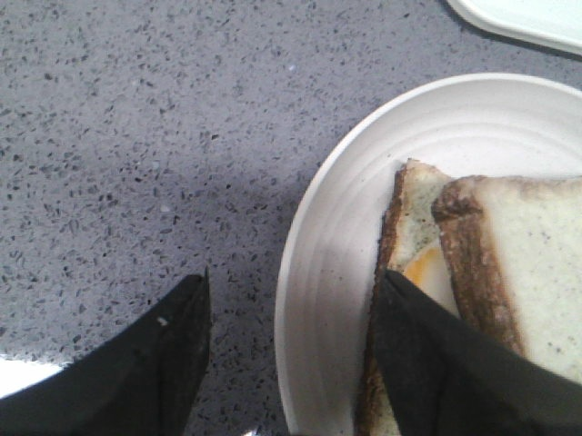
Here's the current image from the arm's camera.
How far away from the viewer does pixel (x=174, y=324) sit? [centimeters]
Its depth is about 8.9 centimeters.
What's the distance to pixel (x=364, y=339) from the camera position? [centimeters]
It's about 16.9 centimeters away.
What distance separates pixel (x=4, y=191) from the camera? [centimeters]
Its depth is about 16.2 centimeters.
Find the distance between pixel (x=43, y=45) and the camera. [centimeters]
Depth: 17.7 centimeters.
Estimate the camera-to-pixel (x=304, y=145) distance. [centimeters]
18.7 centimeters, roughly.
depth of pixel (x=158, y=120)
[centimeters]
Around 17.8 centimeters.
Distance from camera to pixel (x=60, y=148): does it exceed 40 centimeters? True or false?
False
